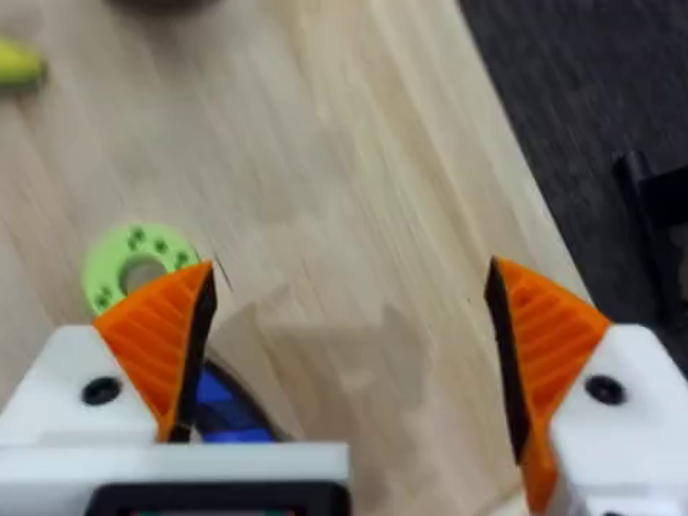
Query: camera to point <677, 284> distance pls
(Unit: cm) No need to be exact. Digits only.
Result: 154
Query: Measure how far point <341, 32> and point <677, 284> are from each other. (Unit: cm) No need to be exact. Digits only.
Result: 146
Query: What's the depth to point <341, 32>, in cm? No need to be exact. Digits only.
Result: 49
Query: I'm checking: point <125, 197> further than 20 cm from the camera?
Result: Yes
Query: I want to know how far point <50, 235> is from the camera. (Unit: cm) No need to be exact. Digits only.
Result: 42
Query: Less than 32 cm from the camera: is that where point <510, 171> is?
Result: No
